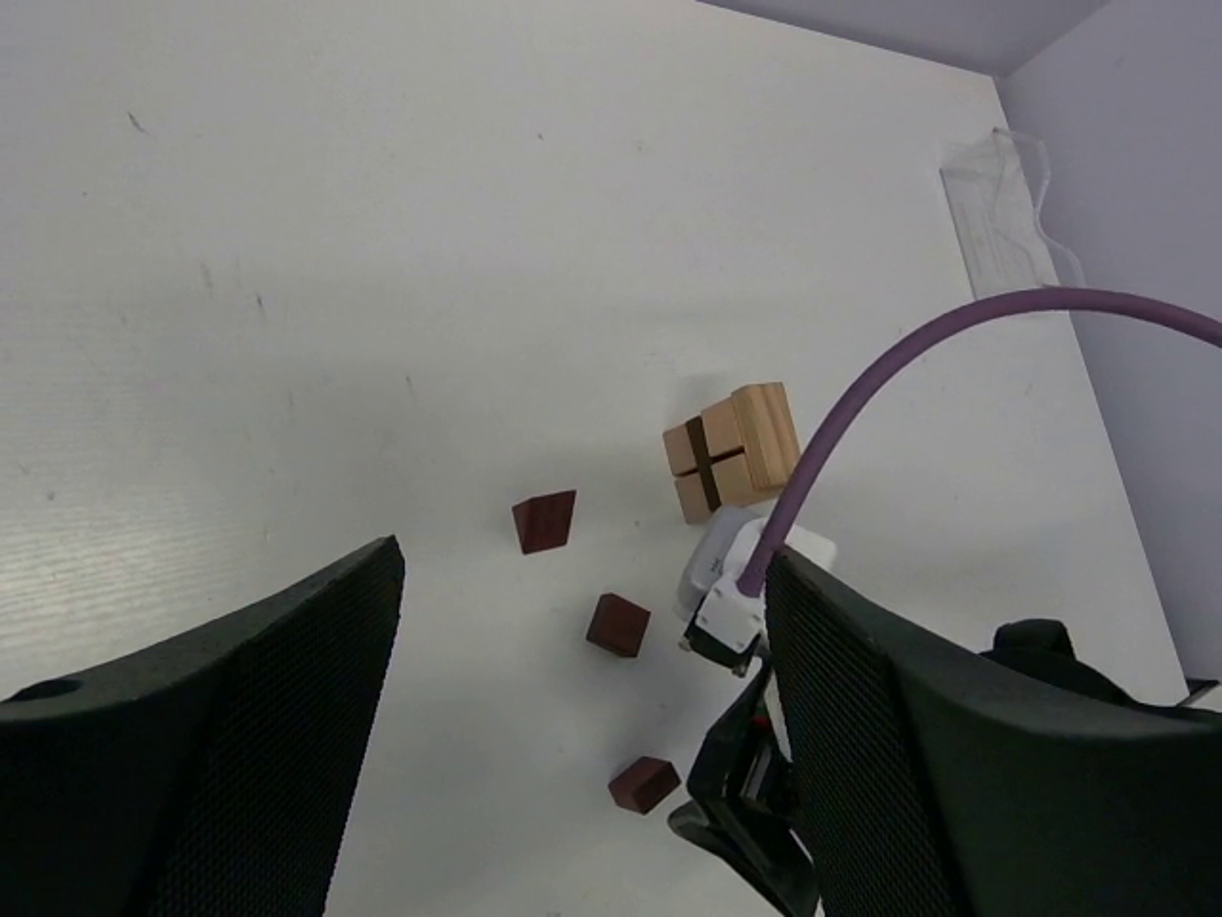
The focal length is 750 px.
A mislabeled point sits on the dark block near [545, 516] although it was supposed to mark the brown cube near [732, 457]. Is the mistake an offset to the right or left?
Left
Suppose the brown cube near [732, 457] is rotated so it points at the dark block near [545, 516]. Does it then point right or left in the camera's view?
Left
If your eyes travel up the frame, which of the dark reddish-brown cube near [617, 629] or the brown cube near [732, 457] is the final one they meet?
The brown cube
